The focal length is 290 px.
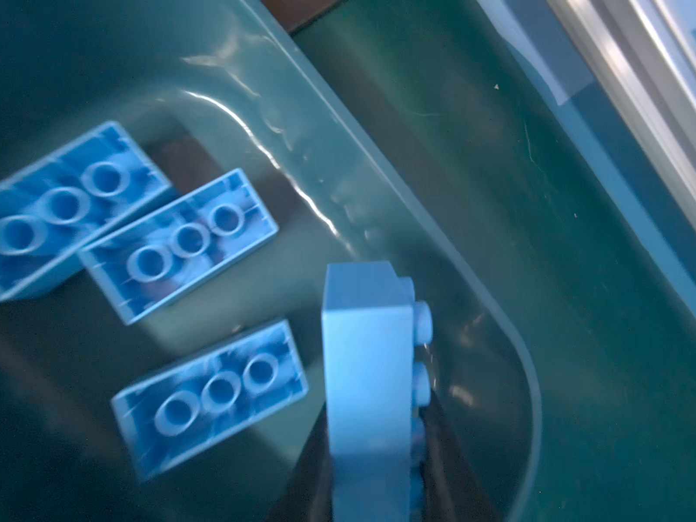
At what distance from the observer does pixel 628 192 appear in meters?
0.224

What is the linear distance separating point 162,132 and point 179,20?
0.050 meters

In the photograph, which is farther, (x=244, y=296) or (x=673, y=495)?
(x=673, y=495)

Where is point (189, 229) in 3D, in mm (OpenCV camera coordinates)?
(-67, -14, 132)

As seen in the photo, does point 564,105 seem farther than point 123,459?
Yes

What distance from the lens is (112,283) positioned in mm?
123

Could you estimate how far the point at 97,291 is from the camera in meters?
0.142

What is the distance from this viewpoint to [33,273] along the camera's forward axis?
0.394ft

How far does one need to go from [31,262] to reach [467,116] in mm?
240

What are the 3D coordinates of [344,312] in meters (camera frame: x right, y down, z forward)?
(0.000, 0.010, 0.062)

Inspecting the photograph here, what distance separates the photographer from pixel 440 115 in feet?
0.628

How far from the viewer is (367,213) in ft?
0.474

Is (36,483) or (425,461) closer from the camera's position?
(425,461)

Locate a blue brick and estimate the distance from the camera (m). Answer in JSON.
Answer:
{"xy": [369, 383], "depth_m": 0.066}

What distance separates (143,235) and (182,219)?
1.6 centimetres

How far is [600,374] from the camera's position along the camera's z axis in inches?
8.52

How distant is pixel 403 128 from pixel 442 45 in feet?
0.236

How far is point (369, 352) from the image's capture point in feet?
0.209
